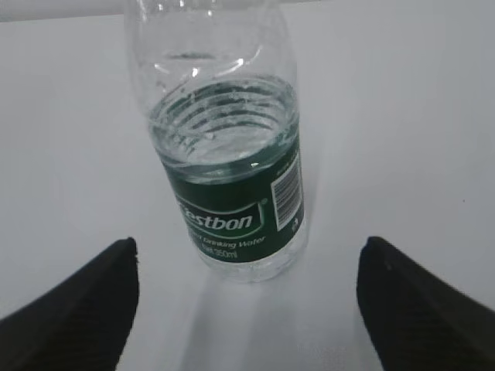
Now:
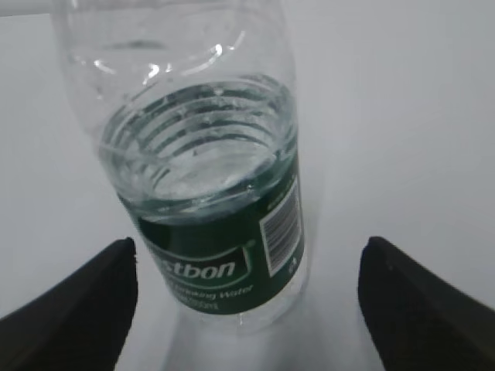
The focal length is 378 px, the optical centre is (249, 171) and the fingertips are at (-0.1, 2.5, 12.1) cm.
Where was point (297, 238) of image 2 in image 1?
[298, 202]
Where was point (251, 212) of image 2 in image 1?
[265, 175]
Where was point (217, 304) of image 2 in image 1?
[236, 252]
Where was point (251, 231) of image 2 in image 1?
[265, 190]
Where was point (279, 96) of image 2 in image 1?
[284, 91]
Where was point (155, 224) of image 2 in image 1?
[189, 183]
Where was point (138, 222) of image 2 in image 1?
[174, 182]
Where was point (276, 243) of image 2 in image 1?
[282, 203]
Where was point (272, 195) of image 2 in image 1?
[280, 164]
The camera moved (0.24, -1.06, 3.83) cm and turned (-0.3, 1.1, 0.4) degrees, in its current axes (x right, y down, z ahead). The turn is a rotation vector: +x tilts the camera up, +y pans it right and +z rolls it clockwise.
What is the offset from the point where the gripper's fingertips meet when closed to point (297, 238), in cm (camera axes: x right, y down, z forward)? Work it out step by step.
Same point in image 1: (298, 202)
Lens distortion: small
With the camera's turn undone = (298, 202) rotated by (0.3, -1.1, -0.4) degrees = (291, 200)
Parallax in y = 200 − 238 = -38 px
Pixels from centre = 200 − 171 = 29 px
Depth = (focal length × move down − pixels from centre × move ahead) / parallax = (378 × (-1.06) − 29 × 3.83) / (-38) = (-400.68 − 111.07) / (-38) = -511.75 / (-38) = 13.5 cm
Right of the camera = (x − centre x) × depth / focal length = (297 − 249) × 13.5 / 378 = 1.7 cm
Down from the camera = (y − centre y) × depth / focal length = (238 − 171) × 13.5 / 378 = 2.4 cm
Offset = (right, down, depth) − fingertips = (1.7, 2.4, 13.5) − (-0.1, 2.5, 12.1) = (1.8, -0.1, 1.4) cm
Is that point where the fingertips would close? maybe
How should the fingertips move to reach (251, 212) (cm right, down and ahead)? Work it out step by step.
Same point in image 1: (265, 175)
Lens distortion: small
With the camera's turn undone = (265, 175) rotated by (0.3, -1.1, -0.4) degrees = (258, 173)
Parallax in y = 173 − 212 = -39 px
Pixels from centre = 173 − 171 = 2 px
Depth = (focal length × move down − pixels from centre × move ahead) / parallax = (378 × (-1.06) − 2 × 3.83) / (-39) = (-400.68 − 7.66) / (-39) = -408.34 / (-39) = 10.5 cm
Right of the camera = (x − centre x) × depth / focal length = (251 − 249) × 10.5 / 378 = 0.1 cm
Down from the camera = (y − centre y) × depth / focal length = (212 − 171) × 10.5 / 378 = 1.1 cm
Offset = (right, down, depth) − fingertips = (0.1, 1.1, 10.5) − (-0.1, 2.5, 12.1) = (0.2, -1.4, -1.6) cm
Is that point where the fingertips would close? no
